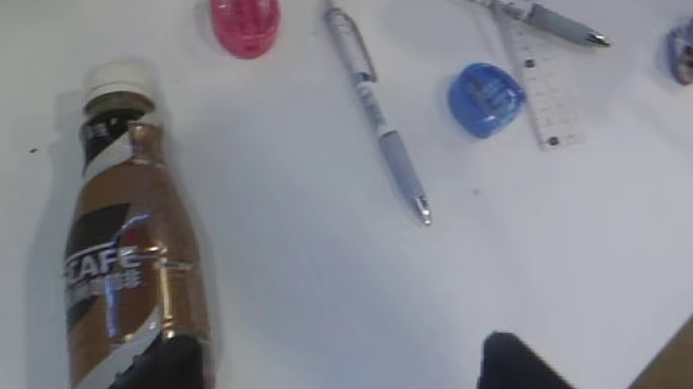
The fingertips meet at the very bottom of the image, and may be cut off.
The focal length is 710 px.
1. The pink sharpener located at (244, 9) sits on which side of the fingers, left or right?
My answer: left.
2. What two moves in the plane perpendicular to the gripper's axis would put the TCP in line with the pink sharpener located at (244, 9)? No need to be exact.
Shift 5 cm left and 3 cm up.
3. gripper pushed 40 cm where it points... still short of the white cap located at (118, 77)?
no
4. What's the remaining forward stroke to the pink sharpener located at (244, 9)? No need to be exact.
Something like 30 cm.
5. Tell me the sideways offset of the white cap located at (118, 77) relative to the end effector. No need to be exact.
10 cm left, more or less.
